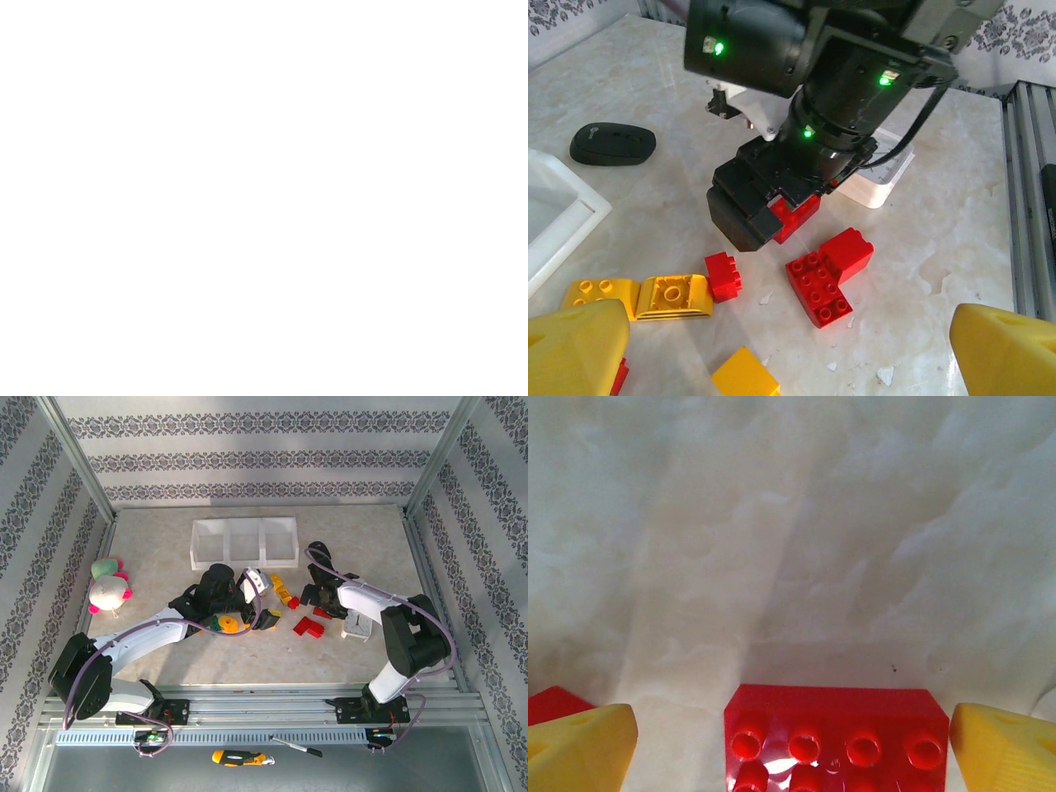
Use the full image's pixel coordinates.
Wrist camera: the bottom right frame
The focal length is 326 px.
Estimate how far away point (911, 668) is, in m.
0.106
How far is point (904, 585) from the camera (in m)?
0.103
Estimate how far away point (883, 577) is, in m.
0.103
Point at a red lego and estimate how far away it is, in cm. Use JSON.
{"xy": [833, 722], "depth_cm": 9.2}
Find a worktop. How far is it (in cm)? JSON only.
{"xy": [775, 519], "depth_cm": 10.4}
